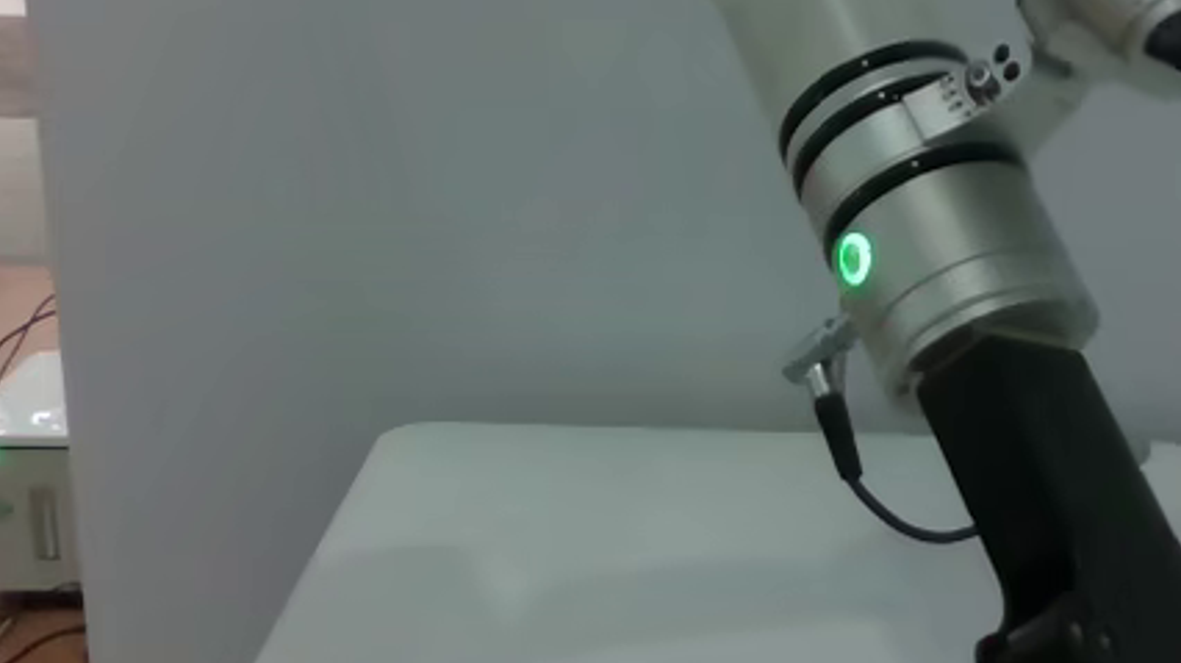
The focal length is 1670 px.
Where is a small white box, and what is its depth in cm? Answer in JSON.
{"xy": [20, 475], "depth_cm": 227.0}
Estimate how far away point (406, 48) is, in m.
0.784
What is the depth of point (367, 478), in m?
0.751
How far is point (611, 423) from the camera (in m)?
0.839
